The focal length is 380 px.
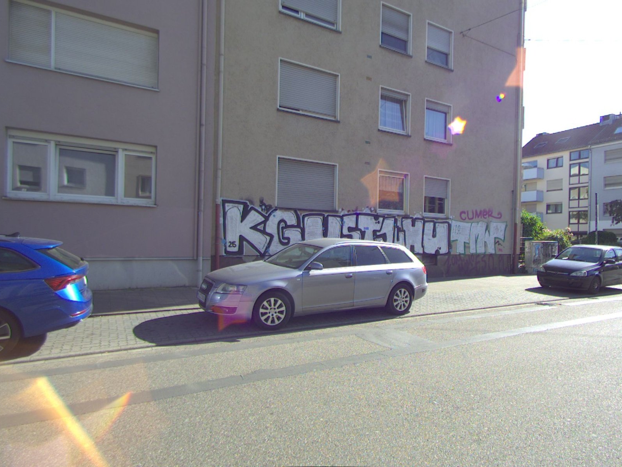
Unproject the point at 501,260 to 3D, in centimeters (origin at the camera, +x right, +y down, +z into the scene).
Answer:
(826, 112, 1624)

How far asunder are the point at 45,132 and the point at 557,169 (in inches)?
2067

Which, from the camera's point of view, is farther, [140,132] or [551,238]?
[551,238]

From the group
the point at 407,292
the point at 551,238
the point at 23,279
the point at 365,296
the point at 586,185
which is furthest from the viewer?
the point at 586,185

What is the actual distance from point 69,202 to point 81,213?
13.3 inches

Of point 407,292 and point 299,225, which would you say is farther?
point 299,225

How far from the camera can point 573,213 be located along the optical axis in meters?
46.1

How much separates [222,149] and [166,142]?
1.41 metres

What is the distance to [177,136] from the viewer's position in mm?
9892

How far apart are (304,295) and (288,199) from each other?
5319 mm

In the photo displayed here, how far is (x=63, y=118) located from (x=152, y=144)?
1860mm

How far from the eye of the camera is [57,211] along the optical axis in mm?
8748

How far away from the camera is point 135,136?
9.44m

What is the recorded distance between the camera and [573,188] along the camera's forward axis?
46171 millimetres

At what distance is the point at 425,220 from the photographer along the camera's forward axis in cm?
1406

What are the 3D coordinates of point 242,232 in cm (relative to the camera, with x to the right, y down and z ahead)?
(-190, -2, 1077)

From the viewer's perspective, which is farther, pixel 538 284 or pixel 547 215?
pixel 547 215

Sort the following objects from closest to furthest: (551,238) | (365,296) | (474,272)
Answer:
(365,296) < (474,272) < (551,238)

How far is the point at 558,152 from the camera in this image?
1819 inches

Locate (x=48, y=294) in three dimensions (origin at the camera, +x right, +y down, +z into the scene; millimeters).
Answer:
(-3355, 746, 5051)

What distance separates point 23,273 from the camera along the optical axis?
497 cm

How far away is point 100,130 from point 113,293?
143 inches

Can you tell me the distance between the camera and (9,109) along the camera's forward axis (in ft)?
27.3
